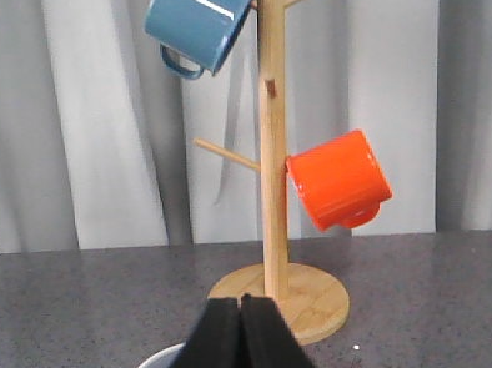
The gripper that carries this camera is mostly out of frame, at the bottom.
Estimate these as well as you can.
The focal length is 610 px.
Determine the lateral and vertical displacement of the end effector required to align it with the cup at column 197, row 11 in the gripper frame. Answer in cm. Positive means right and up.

[-3.5, 3.7]

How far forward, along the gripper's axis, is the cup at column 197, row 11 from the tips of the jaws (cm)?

37.6

